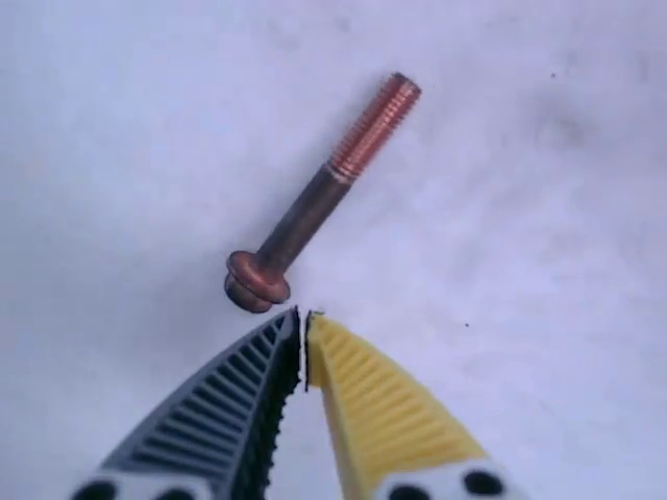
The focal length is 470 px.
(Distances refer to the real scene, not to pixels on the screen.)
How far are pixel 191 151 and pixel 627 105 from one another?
0.118 metres

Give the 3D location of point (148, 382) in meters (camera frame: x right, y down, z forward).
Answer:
(-0.064, 0.045, 0.163)

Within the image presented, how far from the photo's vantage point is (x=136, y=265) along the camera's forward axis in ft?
0.472

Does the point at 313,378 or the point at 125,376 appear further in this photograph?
the point at 125,376

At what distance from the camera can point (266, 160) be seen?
0.429 ft

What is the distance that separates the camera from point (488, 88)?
4.83 inches

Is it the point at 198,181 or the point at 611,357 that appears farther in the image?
the point at 611,357

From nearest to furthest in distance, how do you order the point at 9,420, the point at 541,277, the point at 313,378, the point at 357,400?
1. the point at 357,400
2. the point at 313,378
3. the point at 541,277
4. the point at 9,420

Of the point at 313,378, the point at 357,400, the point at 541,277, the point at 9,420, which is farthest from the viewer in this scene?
the point at 9,420

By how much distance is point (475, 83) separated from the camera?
0.122m

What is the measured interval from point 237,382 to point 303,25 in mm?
86

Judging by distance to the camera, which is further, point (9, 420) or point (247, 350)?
point (9, 420)

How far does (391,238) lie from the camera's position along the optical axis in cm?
14.1

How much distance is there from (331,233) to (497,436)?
10.2 cm

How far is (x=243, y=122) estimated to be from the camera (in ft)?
0.414

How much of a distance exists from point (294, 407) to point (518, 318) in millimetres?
83

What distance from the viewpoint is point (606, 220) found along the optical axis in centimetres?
13.8

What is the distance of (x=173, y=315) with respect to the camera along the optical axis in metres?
0.151

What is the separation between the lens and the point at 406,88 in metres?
0.119

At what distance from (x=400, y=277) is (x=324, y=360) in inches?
1.79

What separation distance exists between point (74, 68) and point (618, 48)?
138 mm

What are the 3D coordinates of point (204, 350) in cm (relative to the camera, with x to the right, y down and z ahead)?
(-4.4, 3.3, 15.7)

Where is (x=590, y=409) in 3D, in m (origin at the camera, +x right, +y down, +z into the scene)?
(0.091, 0.057, 0.169)
